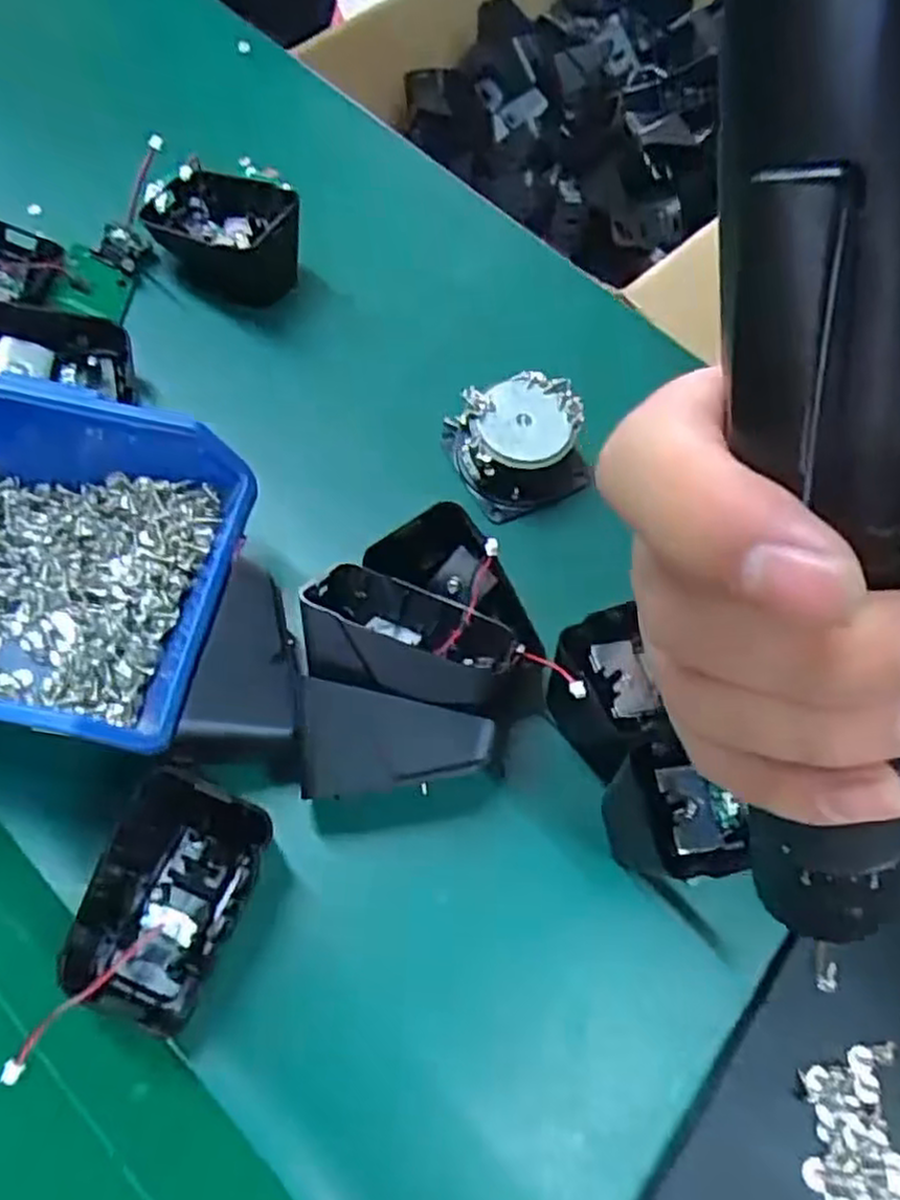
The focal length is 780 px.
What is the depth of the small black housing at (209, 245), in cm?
36.3
